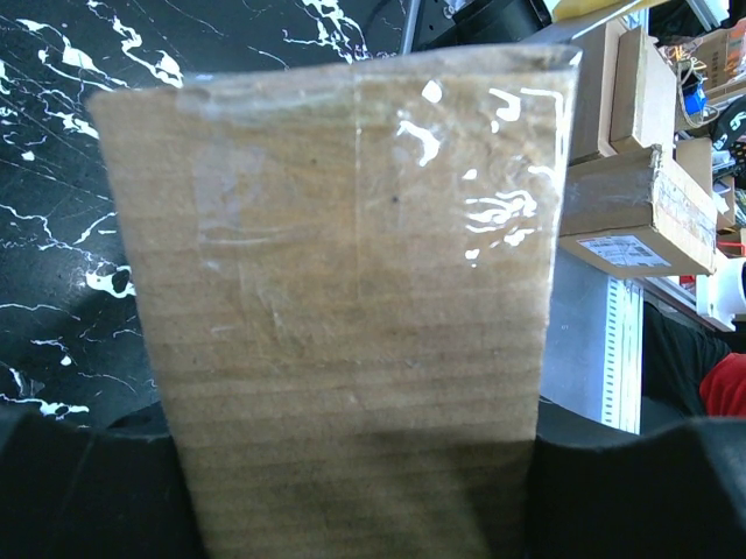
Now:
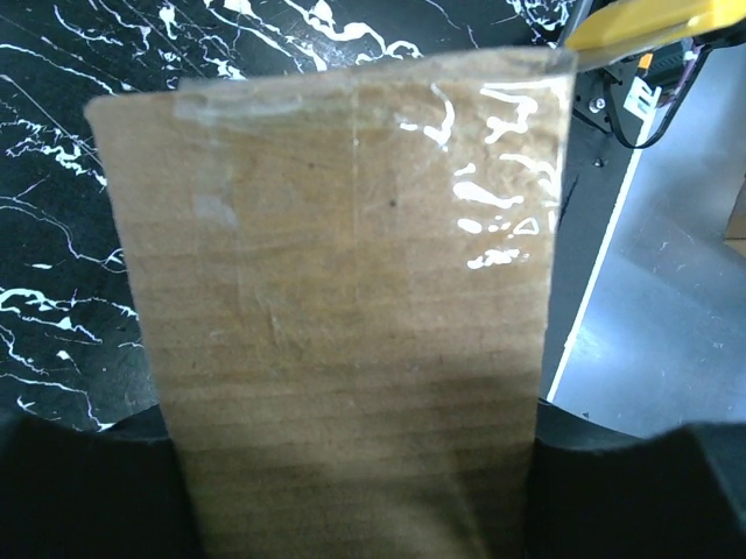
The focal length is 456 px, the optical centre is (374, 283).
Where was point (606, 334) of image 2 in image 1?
hidden
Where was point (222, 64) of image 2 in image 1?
[67, 116]
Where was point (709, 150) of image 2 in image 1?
hidden
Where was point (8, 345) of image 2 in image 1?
out of view
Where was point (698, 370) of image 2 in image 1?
[555, 351]
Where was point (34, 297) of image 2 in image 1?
out of view
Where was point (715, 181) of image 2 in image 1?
hidden
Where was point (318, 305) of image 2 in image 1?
moved
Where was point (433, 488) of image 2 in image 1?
moved
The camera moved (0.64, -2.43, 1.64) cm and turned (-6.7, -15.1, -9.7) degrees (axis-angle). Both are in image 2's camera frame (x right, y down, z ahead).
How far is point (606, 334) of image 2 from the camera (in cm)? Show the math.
Match in image 1: hidden, so can't triangulate
Depth ≈ 46.9 cm
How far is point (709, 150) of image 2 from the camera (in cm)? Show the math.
Match in image 1: hidden, so can't triangulate
Depth ≈ 50.3 cm
